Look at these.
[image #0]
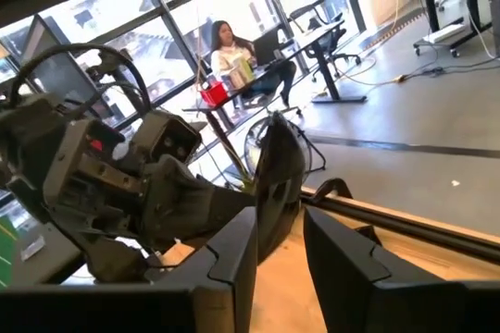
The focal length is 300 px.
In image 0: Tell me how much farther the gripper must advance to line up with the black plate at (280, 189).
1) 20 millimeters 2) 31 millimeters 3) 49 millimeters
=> 2
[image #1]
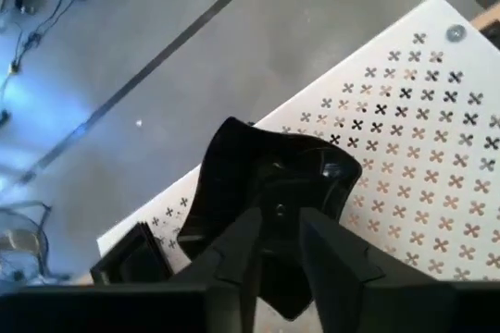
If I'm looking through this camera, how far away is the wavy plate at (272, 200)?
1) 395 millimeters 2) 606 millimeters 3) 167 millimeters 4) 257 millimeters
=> 3
